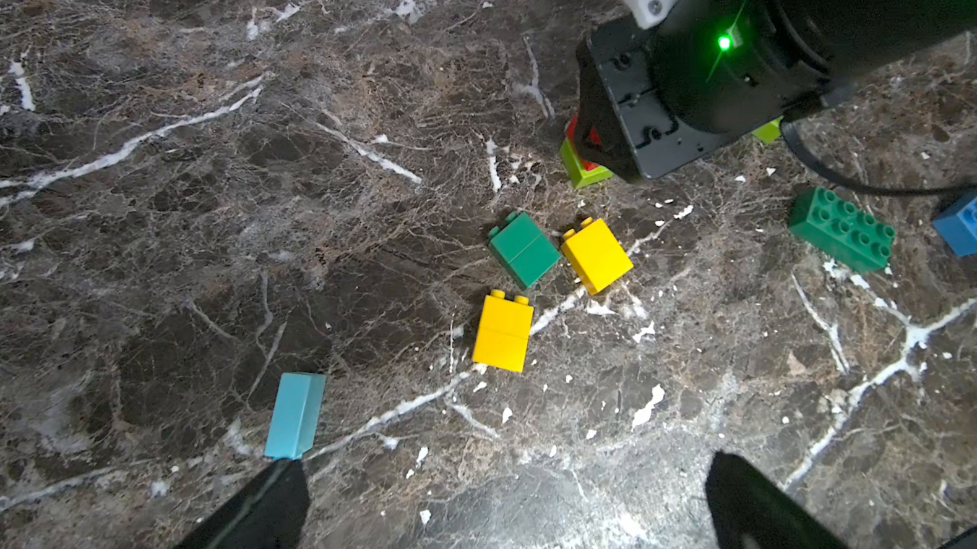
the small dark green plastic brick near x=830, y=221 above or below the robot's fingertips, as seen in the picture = Above
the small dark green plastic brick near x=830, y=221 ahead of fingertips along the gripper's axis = 215 mm
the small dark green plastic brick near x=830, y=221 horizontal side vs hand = Right
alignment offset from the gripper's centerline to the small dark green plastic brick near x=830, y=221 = Right: 243 mm and down: 40 mm
